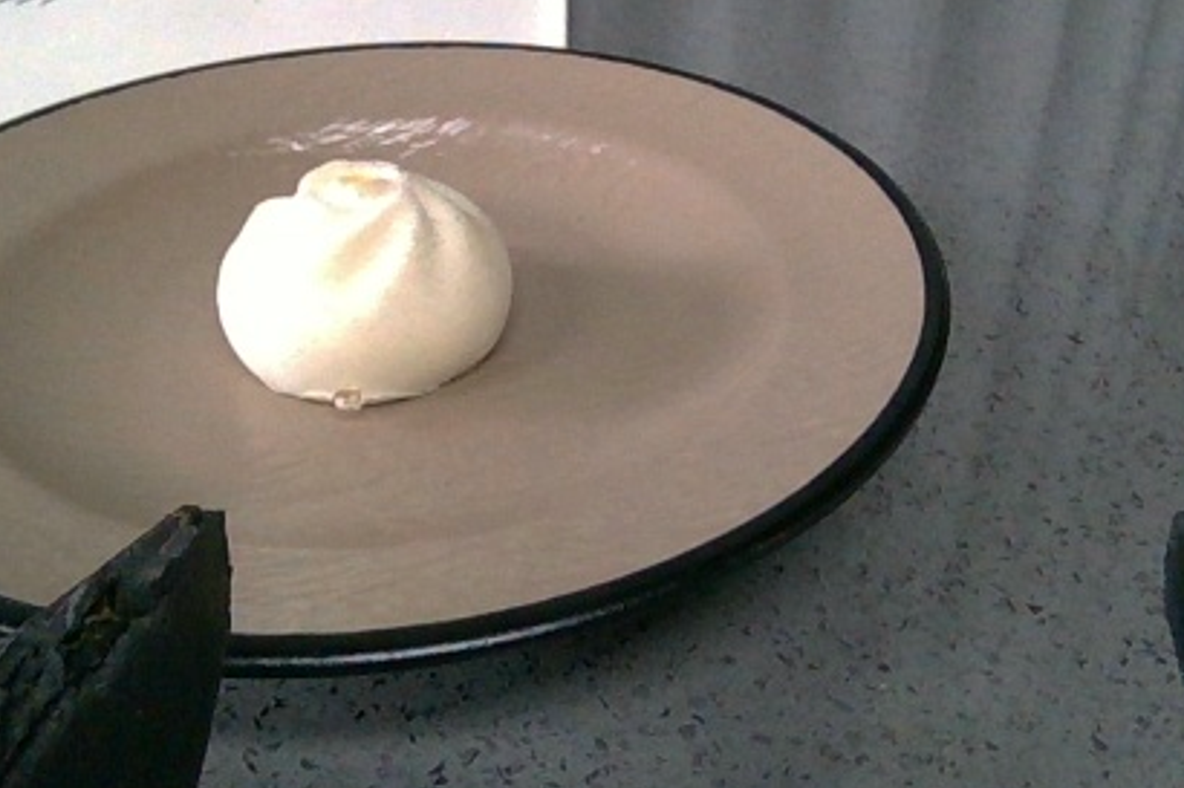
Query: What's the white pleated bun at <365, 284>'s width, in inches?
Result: 2.3 in
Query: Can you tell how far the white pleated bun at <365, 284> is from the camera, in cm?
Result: 21.8 cm
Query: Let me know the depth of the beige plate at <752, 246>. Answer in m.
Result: 0.260 m
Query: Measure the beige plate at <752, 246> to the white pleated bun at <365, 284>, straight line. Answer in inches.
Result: 3.5 in
